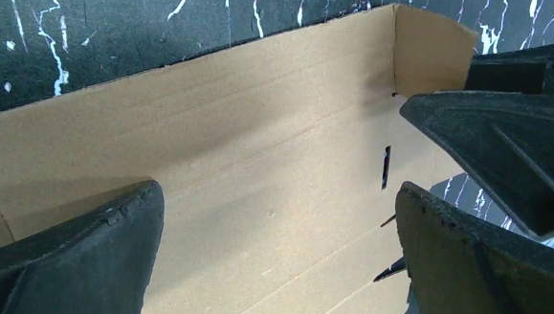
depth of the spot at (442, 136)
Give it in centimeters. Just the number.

17.9

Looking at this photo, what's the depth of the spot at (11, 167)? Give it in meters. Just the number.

0.119

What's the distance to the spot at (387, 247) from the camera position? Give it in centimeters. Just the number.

28.6

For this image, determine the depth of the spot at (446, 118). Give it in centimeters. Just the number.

17.1

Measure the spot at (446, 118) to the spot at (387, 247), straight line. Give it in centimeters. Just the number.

13.9

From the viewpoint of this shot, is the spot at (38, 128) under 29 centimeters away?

yep

